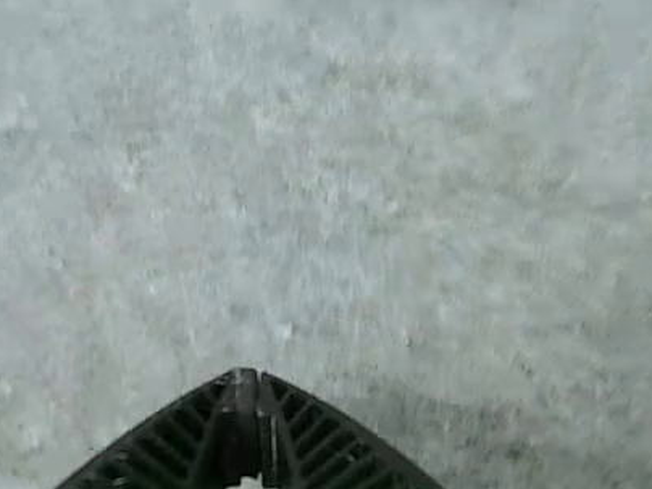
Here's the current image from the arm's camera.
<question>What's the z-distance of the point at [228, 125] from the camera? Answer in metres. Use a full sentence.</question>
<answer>From the viewpoint of this photo, the point at [228, 125] is 0.208 metres away.</answer>
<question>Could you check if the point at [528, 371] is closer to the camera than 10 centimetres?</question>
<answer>No.</answer>
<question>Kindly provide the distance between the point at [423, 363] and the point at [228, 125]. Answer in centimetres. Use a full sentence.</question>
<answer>As the crow flies, the point at [423, 363] to the point at [228, 125] is 8.7 centimetres.</answer>
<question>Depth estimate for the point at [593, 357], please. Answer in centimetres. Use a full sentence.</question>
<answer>The z-distance from the camera to the point at [593, 357] is 18.0 centimetres.</answer>
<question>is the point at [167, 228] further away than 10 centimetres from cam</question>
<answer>Yes.</answer>
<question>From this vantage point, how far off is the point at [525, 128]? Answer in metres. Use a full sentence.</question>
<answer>The point at [525, 128] sits 0.211 metres from the camera.</answer>
